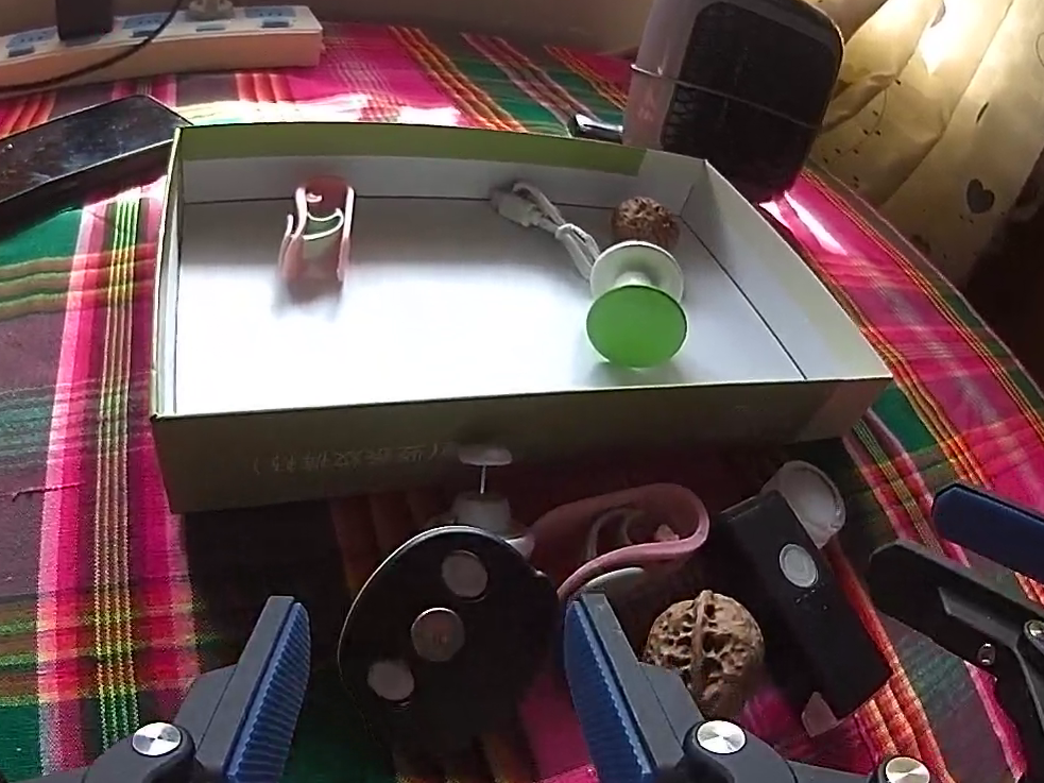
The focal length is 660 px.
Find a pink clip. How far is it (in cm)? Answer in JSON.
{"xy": [319, 228], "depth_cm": 21.6}
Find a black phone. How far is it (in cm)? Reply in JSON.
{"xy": [23, 175], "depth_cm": 22.0}
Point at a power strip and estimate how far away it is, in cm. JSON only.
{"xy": [260, 36], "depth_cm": 33.6}
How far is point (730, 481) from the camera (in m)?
0.20
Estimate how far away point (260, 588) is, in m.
0.15
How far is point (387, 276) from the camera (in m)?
0.22
